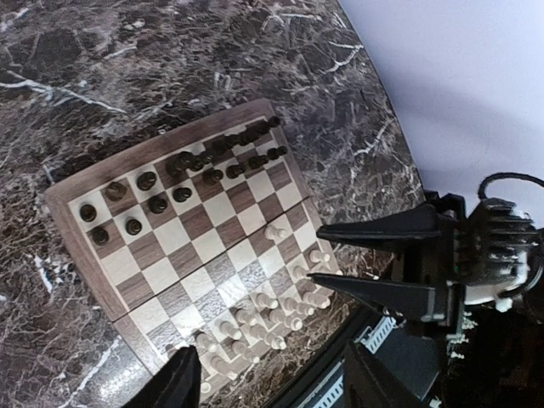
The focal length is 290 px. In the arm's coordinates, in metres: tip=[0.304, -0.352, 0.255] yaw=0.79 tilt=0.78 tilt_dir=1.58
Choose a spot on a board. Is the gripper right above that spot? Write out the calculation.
Board: at (168, 282)
Spot straight below the gripper: (147, 280)
Error right in the image ≈ 0.023 m
Error up in the image ≈ -0.003 m
Image right, in the arm's axes = (cos(yaw), sin(yaw)) = (cos(0.79), sin(0.79)) = (0.704, 0.710)
Image up, in the arm's axes = (-sin(yaw), cos(yaw)) = (-0.710, 0.704)
Move = error right × image right + error up × image up = 0.023 × (0.704, 0.710) + (-0.003) × (-0.710, 0.704) = (0.018, 0.014) m
New position = tip + move = (0.304, -0.352) + (0.018, 0.014) = (0.322, -0.338) m
Distance to move = √(0.018² + 0.014²) = 0.023 m
Lined up (within 0.02 m)? 0.023 ≥ 0.02, so no
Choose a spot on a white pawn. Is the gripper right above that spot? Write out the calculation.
White pawn: at (263, 301)
Spot straight below the gripper: (147, 280)
Error right in the image ≈ 0.131 m
Error up in the image ≈ -0.032 m
Image right, in the arm's axes = (cos(yaw), sin(yaw)) = (cos(0.79), sin(0.79)) = (0.704, 0.710)
Image up, in the arm's axes = (-sin(yaw), cos(yaw)) = (-0.710, 0.704)
Move = error right × image right + error up × image up = 0.131 × (0.704, 0.710) + (-0.032) × (-0.710, 0.704) = (0.115, 0.070) m
New position = tip + move = (0.304, -0.352) + (0.115, 0.070) = (0.419, -0.282) m
Distance to move = √(0.115² + 0.070²) = 0.135 m
Lined up (within 0.02 m)? 0.135 ≥ 0.02, so no
